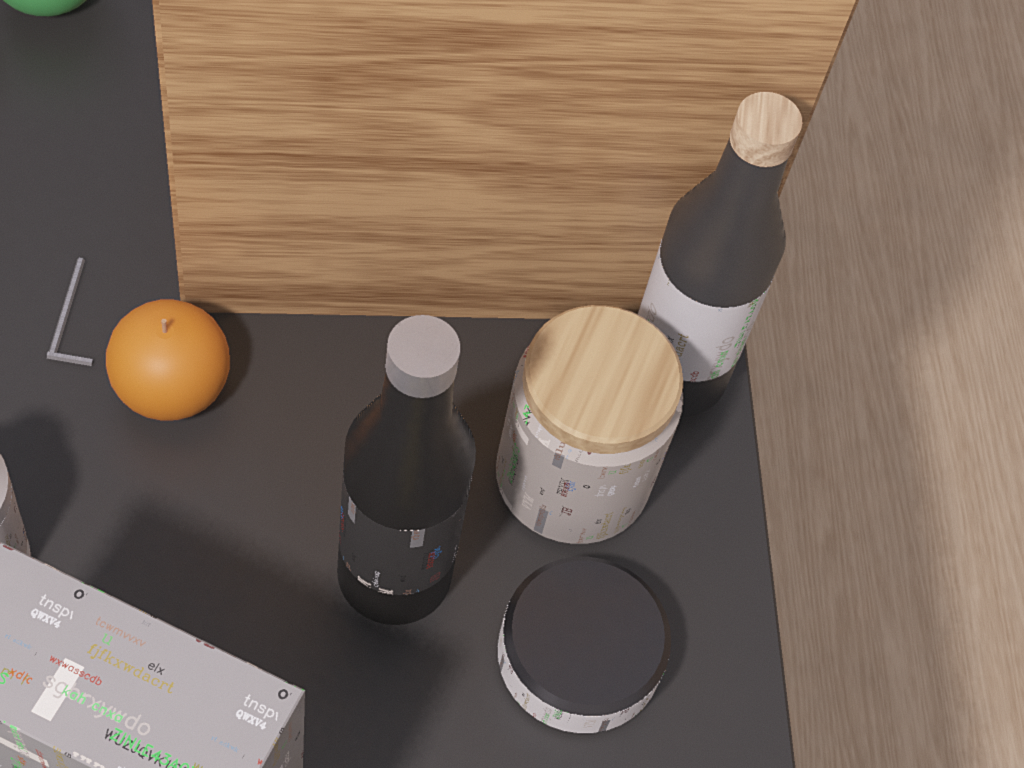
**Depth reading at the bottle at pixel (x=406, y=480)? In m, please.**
0.80

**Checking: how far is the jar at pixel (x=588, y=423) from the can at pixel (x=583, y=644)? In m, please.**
0.11

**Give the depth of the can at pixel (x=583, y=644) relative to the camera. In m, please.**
0.90

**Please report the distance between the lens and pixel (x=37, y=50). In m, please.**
1.09

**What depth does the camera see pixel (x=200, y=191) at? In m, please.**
0.91

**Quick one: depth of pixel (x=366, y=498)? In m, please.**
0.82

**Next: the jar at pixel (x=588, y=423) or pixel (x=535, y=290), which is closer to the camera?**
jar at pixel (x=588, y=423)

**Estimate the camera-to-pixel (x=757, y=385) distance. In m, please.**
1.80

